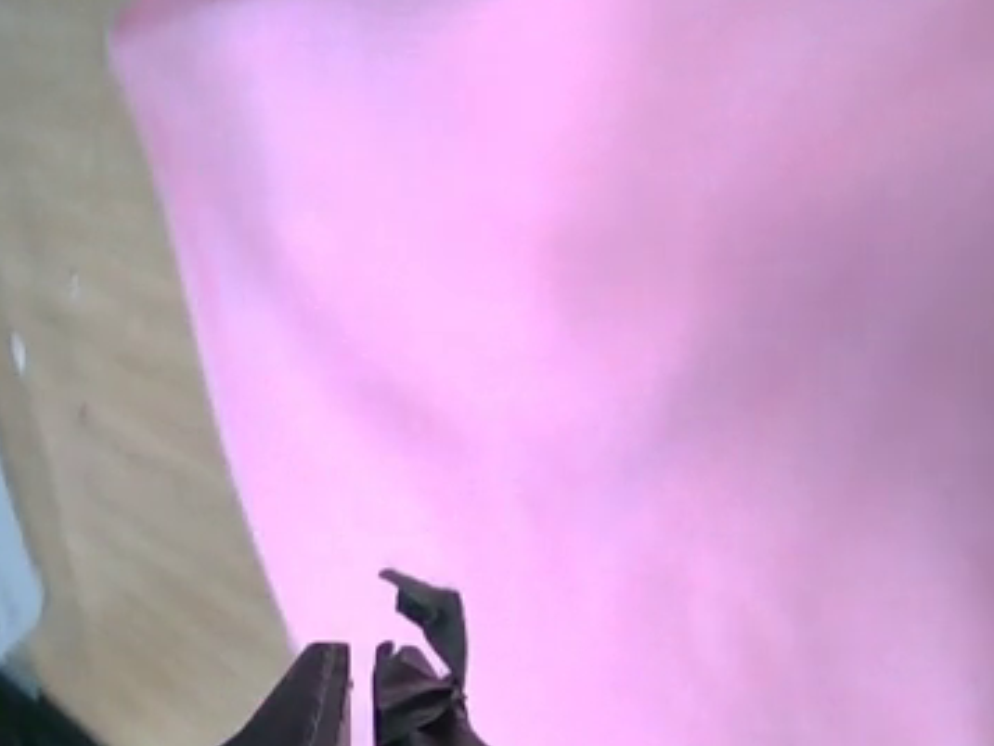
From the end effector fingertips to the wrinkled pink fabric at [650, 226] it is 9.2cm.
